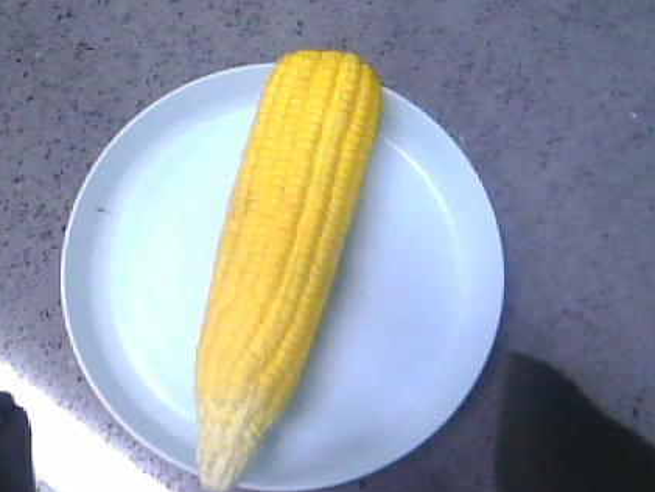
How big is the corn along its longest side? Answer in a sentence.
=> The longest side of the corn is approximately 17.9 centimeters.
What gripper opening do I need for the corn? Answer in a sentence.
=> The estimated width of the corn is 4.7 centimeters.
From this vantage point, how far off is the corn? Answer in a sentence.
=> The distance between the camera and the corn comes out to 29.1 centimeters.
